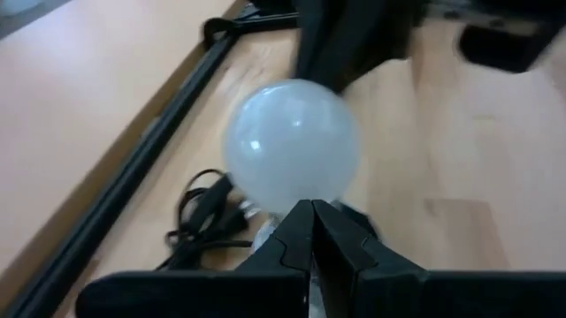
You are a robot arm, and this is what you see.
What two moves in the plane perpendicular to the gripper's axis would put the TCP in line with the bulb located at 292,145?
Left 0.7 cm / up 2.1 cm.
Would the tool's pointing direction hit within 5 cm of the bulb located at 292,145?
Yes.
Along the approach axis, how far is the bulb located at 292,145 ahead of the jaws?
1.9 cm.
